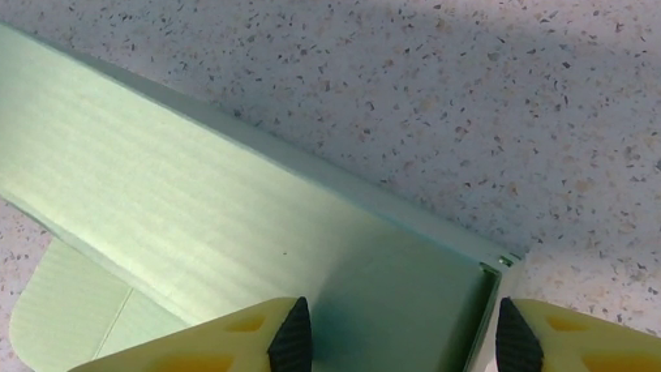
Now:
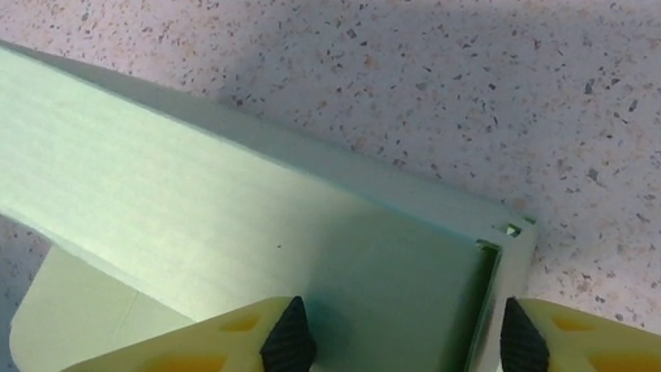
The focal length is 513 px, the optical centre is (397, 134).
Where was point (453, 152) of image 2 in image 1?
[518, 126]
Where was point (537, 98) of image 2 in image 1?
[612, 82]
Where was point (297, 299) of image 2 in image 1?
on the gripper
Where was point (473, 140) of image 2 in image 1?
[541, 117]
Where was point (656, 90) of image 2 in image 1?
out of view
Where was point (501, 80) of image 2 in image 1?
[576, 59]
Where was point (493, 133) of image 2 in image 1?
[562, 112]
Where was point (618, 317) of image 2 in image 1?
out of view
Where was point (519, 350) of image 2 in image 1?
on the gripper
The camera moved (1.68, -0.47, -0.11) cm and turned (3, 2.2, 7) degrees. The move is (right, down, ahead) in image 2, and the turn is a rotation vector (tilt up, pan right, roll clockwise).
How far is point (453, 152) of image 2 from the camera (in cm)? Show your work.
In image 1: (518, 126)
Lens distortion: small
Without the rotation = (518, 126) rotated by (-3, -2.2, -7) degrees = (497, 139)
Parallax in x = 497 - 453 = 44 px
Pixels from centre = 497 - 397 = 100 px
Depth = (focal length * move right - pixels from centre * move ahead) / parallax = (513 * 1.68 - 100 * (-0.11)) / 44 = (861.84 - (-11)) / 44 = 872.84 / 44 = 19.8 cm
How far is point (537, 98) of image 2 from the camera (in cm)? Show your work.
In image 1: (612, 82)
Lens distortion: small
Without the rotation = (612, 82) rotated by (-3, -2.2, -7) degrees = (582, 85)
Parallax in x = 582 - 537 = 45 px
Pixels from centre = 582 - 397 = 185 px
Depth = (focal length * move right - pixels from centre * move ahead) / parallax = (513 * 1.68 - 185 * (-0.11)) / 45 = (861.84 - (-20.35)) / 45 = 882.19 / 45 = 19.6 cm
